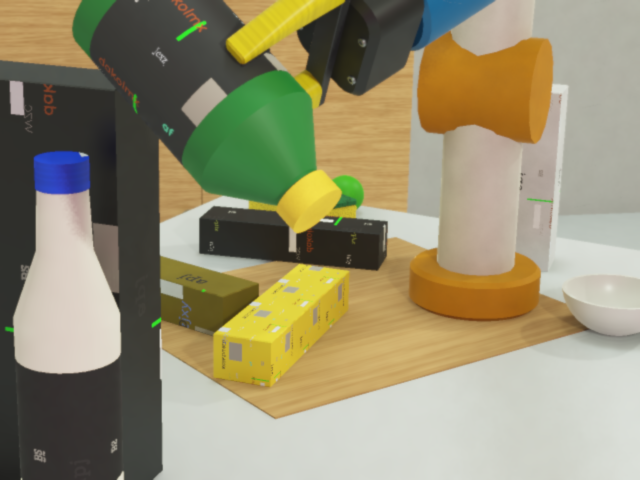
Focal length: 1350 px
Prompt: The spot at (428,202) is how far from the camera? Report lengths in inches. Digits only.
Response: 187.8

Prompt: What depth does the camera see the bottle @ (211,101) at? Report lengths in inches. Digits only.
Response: 24.8

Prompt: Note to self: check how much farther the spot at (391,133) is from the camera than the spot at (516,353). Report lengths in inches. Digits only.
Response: 66.4

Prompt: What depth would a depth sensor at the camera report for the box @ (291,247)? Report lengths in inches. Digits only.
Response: 51.3

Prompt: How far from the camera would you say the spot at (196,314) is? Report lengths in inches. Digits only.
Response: 44.2

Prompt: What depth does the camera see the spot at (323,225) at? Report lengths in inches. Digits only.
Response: 51.2

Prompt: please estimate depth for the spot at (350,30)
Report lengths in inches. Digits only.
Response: 26.7

